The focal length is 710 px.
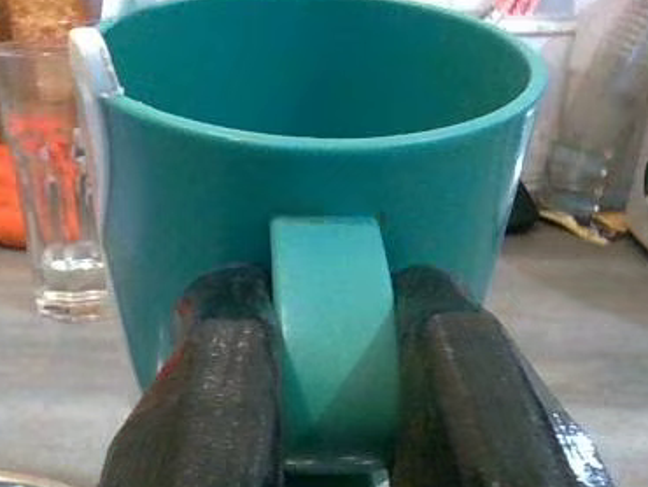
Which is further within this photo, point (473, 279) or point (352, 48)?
point (352, 48)

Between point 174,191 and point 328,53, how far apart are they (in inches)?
2.86

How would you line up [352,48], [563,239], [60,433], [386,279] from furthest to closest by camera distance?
[563,239]
[60,433]
[352,48]
[386,279]

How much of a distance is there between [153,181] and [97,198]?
0.027 m

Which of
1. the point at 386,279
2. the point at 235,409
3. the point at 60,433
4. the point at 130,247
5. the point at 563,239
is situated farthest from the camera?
the point at 563,239

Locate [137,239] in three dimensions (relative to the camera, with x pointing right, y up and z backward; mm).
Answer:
(-30, 1, -111)

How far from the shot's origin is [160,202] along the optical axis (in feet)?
0.332

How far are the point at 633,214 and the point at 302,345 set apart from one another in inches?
21.77

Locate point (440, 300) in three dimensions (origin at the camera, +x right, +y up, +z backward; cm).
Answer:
(1.4, -0.7, -8.6)

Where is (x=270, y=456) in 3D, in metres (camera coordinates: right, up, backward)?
(-0.005, -0.018, -0.060)

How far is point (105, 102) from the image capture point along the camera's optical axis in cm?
10.2

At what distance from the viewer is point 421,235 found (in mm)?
101

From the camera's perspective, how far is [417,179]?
0.095 meters

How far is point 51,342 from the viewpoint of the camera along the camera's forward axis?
364 millimetres

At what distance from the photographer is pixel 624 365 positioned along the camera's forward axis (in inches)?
15.21

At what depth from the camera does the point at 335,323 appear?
0.269ft

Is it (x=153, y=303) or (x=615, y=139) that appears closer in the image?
(x=153, y=303)

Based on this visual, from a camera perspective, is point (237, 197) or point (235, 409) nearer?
point (235, 409)

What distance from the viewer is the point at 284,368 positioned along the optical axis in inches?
3.06

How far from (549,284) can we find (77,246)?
30.7 cm

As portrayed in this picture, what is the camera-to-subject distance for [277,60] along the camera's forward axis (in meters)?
0.159

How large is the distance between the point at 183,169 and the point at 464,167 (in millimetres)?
38
